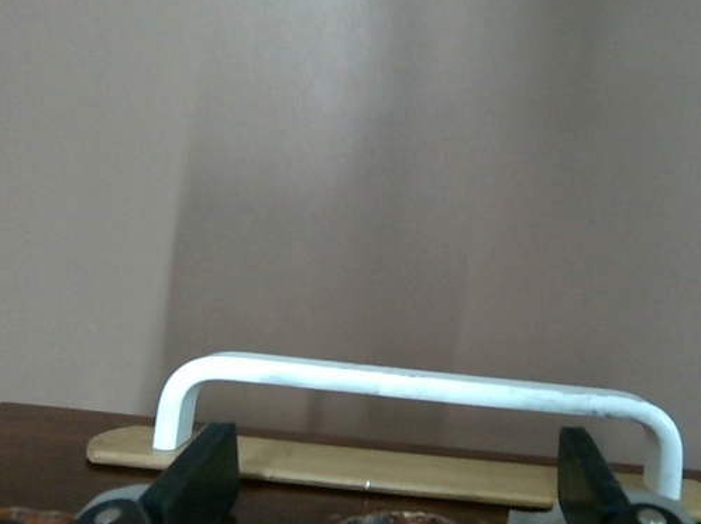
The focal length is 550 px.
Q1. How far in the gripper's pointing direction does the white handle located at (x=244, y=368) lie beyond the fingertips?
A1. 1.0 centimeters

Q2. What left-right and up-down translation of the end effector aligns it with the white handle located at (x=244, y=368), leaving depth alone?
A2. 4.9 centimeters to the left and 2.3 centimeters up

